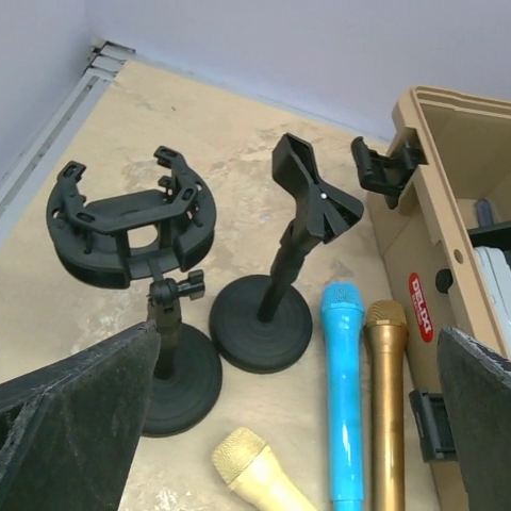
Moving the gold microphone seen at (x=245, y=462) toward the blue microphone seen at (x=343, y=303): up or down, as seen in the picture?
up
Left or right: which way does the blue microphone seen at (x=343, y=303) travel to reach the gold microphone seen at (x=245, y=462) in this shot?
left
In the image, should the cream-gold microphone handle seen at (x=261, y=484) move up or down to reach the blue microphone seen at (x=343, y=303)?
up
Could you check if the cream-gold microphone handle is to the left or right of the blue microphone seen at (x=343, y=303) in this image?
left
